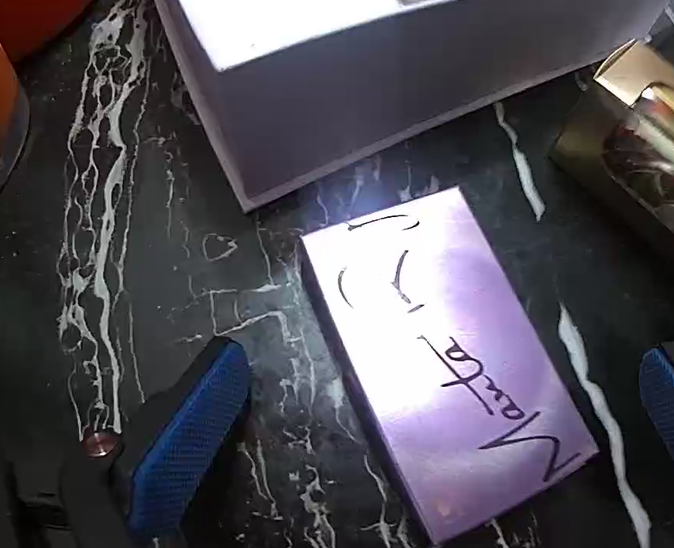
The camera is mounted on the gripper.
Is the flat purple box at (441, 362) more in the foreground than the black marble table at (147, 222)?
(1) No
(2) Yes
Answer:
(2) Yes
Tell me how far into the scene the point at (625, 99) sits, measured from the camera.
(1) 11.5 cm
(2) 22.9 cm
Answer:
(1) 11.5 cm
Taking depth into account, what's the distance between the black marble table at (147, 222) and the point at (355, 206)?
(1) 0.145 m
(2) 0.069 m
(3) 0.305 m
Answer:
(2) 0.069 m
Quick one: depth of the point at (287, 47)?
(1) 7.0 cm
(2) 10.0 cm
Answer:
(2) 10.0 cm
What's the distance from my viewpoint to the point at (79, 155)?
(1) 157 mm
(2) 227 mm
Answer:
(1) 157 mm
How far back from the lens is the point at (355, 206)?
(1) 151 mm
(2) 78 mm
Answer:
(1) 151 mm
